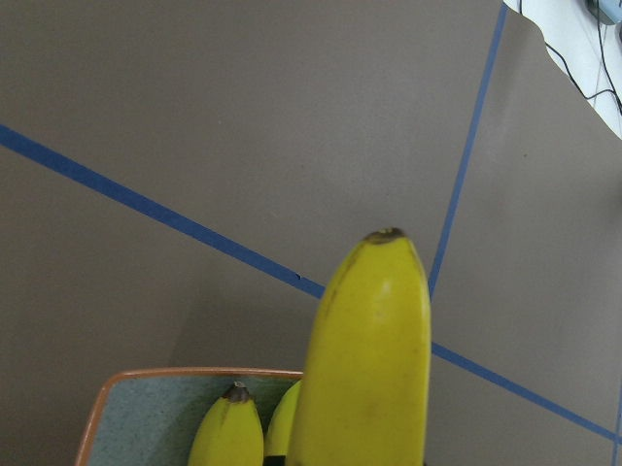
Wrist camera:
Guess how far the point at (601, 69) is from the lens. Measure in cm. Looks like 88.0 cm.
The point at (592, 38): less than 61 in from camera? Yes.
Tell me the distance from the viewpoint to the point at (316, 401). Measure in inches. About 5.3 in from the camera.
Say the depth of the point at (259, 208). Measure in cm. Somewhere near 32.5 cm.
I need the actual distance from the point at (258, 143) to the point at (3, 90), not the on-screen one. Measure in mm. Around 154 mm, point to point.
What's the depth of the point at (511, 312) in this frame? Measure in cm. About 48.1 cm from the camera.
